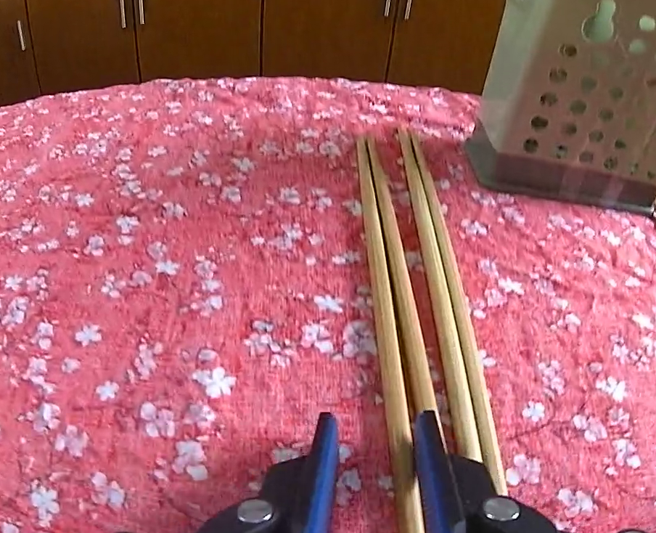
Q: Give the range difference of point x=322, y=95 relative to point x=109, y=250. Give it in mm.
A: 121 millimeters.
Q: In this image, which is closer: point x=189, y=441 or point x=137, y=350?
A: Point x=189, y=441.
Q: What is the distance between the camera and point x=191, y=530, in mm?
A: 106 millimeters.
Q: is the camera less than 90 millimeters away from point x=615, y=412
Yes or no?
A: No.
Q: What's the depth of point x=574, y=307 in this frame, in mm?
A: 175 millimeters.
Q: Quick check: how far is point x=574, y=307 from point x=189, y=441, in mm?
A: 164 millimeters.
